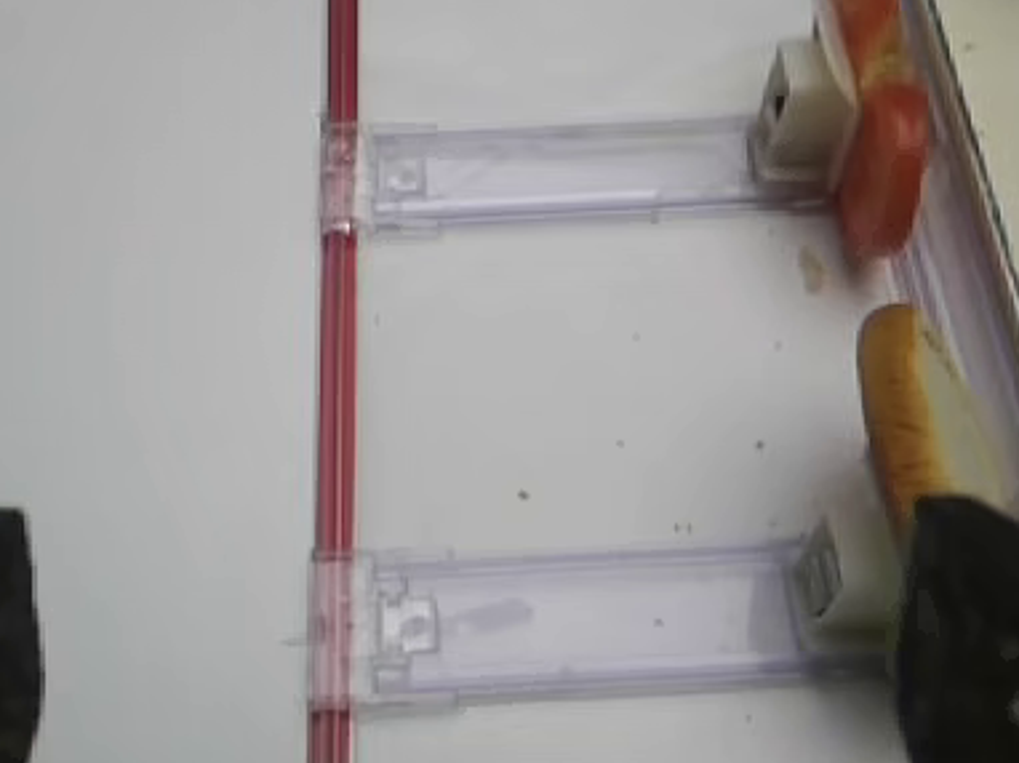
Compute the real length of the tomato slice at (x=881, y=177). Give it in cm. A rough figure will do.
5
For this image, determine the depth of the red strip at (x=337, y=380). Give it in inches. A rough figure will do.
15
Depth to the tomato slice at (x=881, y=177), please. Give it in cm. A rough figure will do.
34
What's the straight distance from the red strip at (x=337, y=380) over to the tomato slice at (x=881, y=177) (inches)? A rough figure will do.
6
